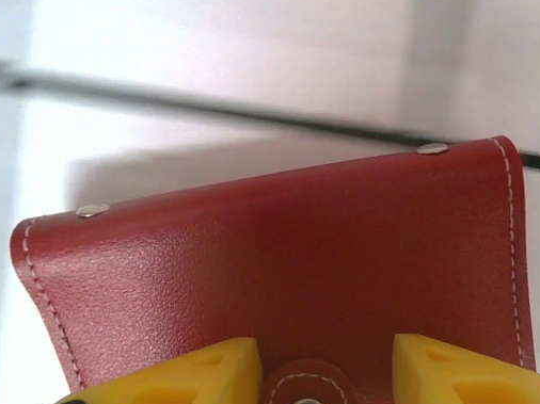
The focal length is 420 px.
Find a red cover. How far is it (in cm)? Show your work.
Pixel: (320, 261)
Opposite edges: (59, 355), (526, 282)
Span in pixels = √((526 - 59)² + (355 - 282)²) = 473 px
True span ≈ 9.9 cm
Distance from the camera = focal length · true span / span in pixels = 420 · 9.9 / 473 = 8.8 cm
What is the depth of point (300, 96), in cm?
9.7
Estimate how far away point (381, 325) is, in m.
0.087
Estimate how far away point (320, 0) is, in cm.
9.5
